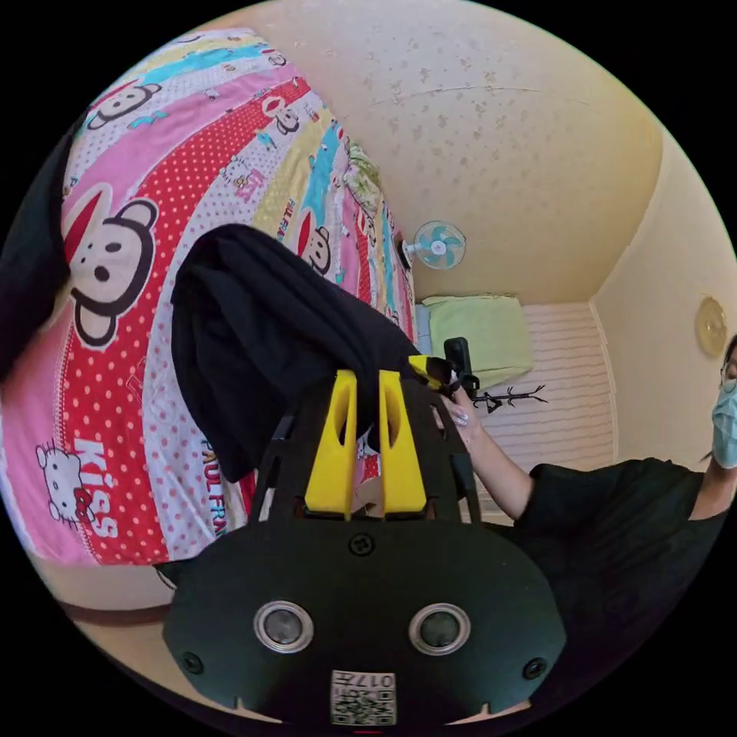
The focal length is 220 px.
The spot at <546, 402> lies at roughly 180.7 cm from the camera.
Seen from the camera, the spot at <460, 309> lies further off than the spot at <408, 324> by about 76.0 cm.
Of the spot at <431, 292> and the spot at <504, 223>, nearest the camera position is the spot at <504, 223>.
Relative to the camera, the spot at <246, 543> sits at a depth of 4.3 cm.
